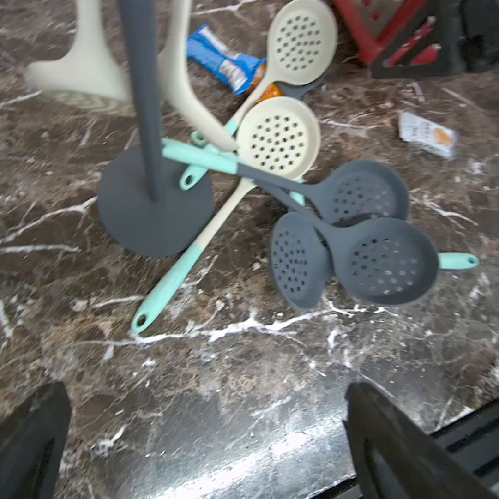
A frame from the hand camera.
lateral correction for the blue packet: 1.6 inches right
TCP vertical move in camera frame for the blue packet: up
gripper advance to level with the blue packet: 16.2 inches
